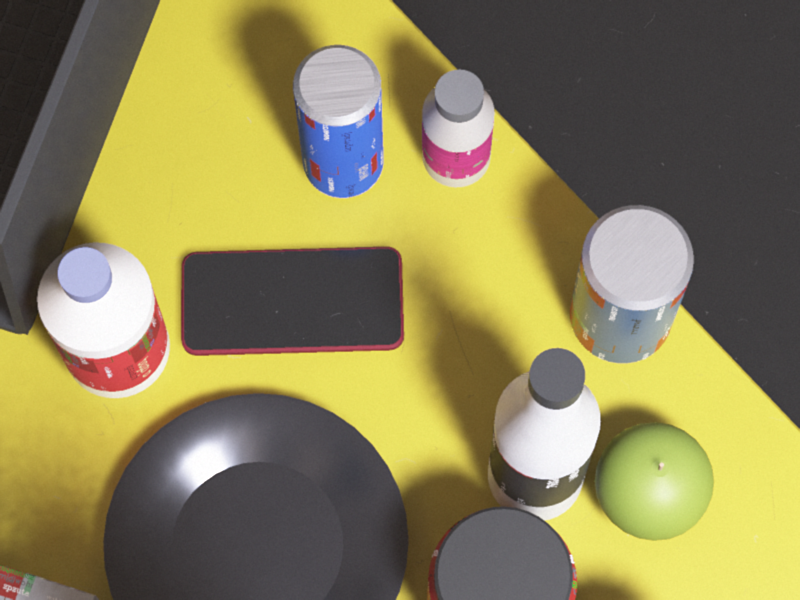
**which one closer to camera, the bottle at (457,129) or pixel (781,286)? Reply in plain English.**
From the camera's viewpoint, the closer of the bottle at (457,129) and pixel (781,286) is the bottle at (457,129).

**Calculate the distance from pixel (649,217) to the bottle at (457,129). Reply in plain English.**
Measured in 3D, the distance from pixel (649,217) to the bottle at (457,129) is 0.5 ft.

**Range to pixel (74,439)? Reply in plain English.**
In this image, the depth of pixel (74,439) is roughly 4.7 ft.

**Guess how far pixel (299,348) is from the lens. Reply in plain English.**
Pixel (299,348) lies at roughly 4.8 ft from the camera.

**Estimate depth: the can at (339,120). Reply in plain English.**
The estimated depth of the can at (339,120) from the camera is 4.5 ft.

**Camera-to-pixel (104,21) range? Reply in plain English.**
Pixel (104,21) appears at a camera distance of 4.4 ft.

